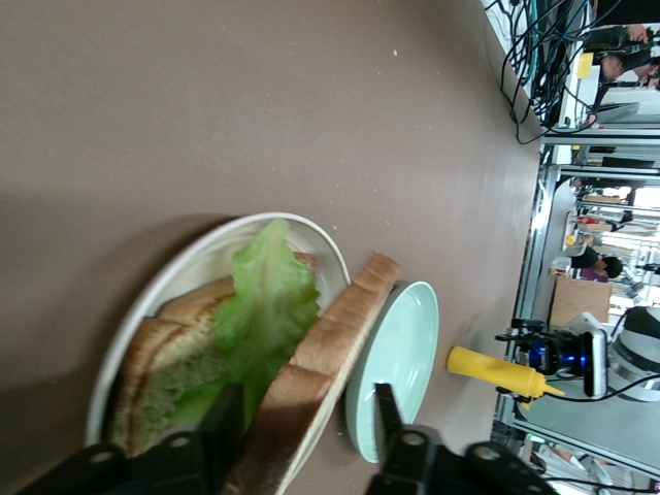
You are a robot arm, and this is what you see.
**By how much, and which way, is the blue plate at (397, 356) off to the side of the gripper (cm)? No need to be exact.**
Right by 9cm

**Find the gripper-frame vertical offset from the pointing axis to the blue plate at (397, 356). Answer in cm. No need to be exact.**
Down by 9cm

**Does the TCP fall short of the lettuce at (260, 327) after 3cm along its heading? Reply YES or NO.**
YES

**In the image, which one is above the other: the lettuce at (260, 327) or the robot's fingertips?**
The lettuce at (260, 327)

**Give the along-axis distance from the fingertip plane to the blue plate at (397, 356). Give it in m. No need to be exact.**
Approx. 0.32m

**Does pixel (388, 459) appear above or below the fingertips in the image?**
Below

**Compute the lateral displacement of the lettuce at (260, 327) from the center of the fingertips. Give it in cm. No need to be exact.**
Left by 3cm

